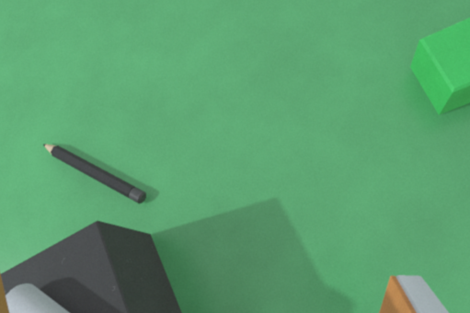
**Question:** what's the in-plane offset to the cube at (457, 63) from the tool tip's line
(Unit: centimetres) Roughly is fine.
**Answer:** Right: 12 cm and up: 4 cm

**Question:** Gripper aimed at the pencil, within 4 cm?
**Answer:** No

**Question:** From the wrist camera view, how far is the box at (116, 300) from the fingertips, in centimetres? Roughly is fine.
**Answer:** 8 cm

